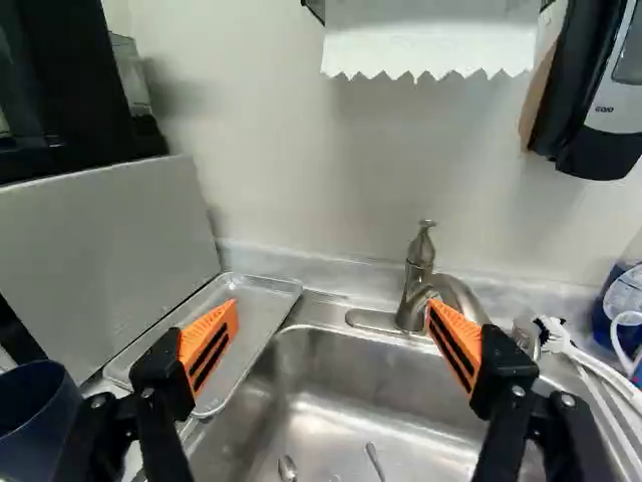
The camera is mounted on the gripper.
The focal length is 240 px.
- The spoon at pixel (288,468) is how far from the camera?
A) 1721 millimetres
B) 878 millimetres
C) 448 millimetres
- C
- For this image, determine the depth of the metal tray at pixel (257,317).
A) 844 millimetres
B) 523 millimetres
- B
- Is it the thin metal utensil at pixel (374,462) or the surface at (474,344) that's closer to the camera?
A) the thin metal utensil at pixel (374,462)
B) the surface at (474,344)
- B
